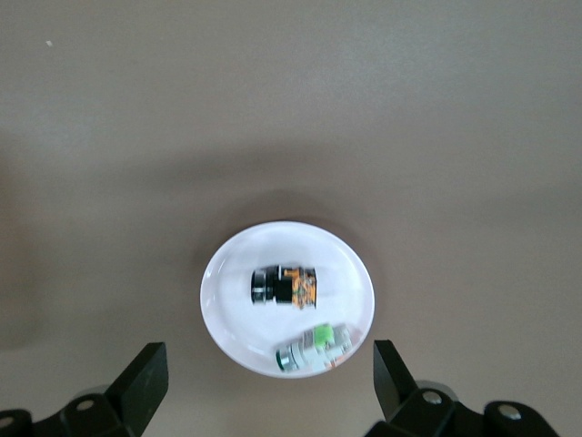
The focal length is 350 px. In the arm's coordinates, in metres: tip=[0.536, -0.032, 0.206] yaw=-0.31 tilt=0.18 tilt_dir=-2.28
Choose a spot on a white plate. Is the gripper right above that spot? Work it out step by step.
White plate: at (247, 330)
Spot straight below the gripper: (293, 226)
Gap right in the picture ≈ -0.053 m
Gap up in the picture ≈ -0.126 m
Picture right, in the arm's axes = (cos(yaw), sin(yaw)) = (cos(-0.31), sin(-0.31)) = (0.952, -0.305)
Picture up, in the arm's axes = (-sin(yaw), cos(yaw)) = (0.305, 0.952)
Move = gap right * picture right + gap up * picture up = -0.053 * (0.952, -0.305) + (-0.126) * (0.305, 0.952) = (-0.089, -0.104) m
New position = tip + move = (0.536, -0.032) + (-0.089, -0.104) = (0.447, -0.136) m
Distance to move = sqrt((-0.089)^2 + (-0.104)^2) = 0.137 m
Lined up (within 0.02 m)? 0.137 >= 0.02, so no
